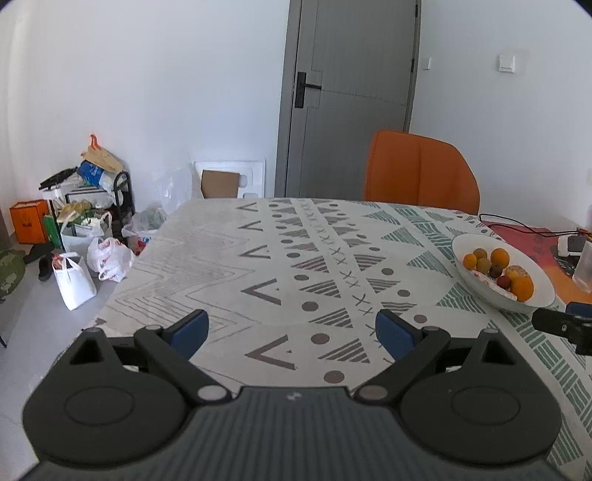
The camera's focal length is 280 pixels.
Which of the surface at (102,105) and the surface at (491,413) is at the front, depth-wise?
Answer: surface at (491,413)
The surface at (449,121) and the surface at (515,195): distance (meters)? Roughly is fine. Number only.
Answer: 0.6
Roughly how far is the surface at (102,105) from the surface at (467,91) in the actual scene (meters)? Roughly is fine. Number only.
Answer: 2.2
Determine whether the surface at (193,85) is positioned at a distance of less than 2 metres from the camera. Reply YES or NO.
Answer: YES
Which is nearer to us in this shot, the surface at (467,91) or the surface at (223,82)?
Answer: surface at (467,91)
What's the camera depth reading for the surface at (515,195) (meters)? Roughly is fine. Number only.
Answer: 0.9
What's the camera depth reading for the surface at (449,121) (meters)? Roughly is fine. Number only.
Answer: 1.2
